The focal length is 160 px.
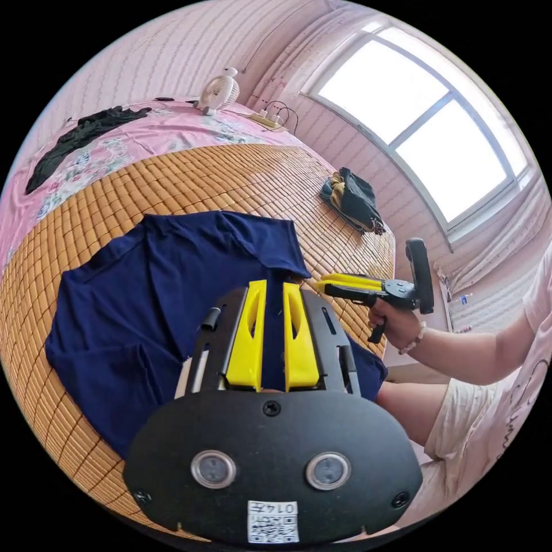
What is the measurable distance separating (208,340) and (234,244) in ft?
0.973

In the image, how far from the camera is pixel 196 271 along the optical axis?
0.285 metres

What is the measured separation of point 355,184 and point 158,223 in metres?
0.842

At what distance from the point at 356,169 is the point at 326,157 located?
14.60 inches

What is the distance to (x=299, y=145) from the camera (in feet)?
3.150

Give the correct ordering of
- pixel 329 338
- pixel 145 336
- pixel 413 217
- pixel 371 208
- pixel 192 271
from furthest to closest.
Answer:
1. pixel 413 217
2. pixel 371 208
3. pixel 192 271
4. pixel 145 336
5. pixel 329 338

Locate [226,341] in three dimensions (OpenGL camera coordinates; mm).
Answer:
(-25, -29, -75)

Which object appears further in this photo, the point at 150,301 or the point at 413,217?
the point at 413,217

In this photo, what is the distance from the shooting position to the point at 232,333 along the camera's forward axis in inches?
3.12

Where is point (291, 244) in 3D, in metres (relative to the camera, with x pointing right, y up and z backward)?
(0.040, 0.102, -0.428)

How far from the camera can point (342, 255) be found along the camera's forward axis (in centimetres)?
54.8

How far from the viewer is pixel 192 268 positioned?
281 millimetres

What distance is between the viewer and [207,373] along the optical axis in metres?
0.061

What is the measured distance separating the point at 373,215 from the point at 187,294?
76.6 centimetres

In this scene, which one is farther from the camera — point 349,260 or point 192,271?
point 349,260

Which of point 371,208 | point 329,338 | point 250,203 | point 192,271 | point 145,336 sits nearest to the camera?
point 329,338

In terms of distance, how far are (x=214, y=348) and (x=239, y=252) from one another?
0.963 ft

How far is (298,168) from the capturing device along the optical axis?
0.713 metres

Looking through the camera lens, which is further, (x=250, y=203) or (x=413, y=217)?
(x=413, y=217)

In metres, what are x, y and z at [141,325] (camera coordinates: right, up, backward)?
(-0.214, -0.068, -0.198)

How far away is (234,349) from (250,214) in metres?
0.386

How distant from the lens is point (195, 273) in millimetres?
281

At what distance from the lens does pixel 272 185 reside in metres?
0.528
